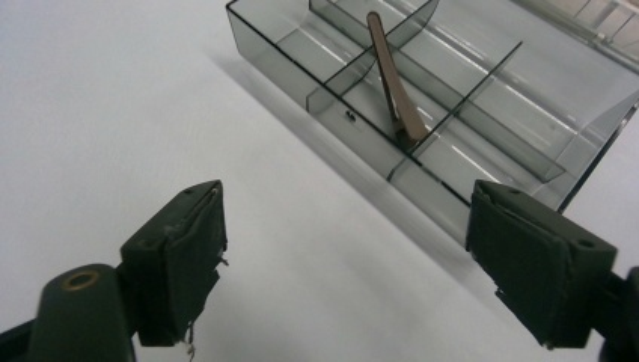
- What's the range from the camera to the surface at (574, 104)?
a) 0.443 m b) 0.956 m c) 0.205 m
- c
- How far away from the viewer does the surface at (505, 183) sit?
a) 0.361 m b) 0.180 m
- b
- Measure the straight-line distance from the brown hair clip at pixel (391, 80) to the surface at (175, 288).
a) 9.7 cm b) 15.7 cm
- b
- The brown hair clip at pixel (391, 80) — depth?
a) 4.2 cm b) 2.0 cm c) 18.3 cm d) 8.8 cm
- c
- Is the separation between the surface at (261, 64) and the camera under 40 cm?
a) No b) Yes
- b
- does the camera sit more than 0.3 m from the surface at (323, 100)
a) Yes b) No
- b
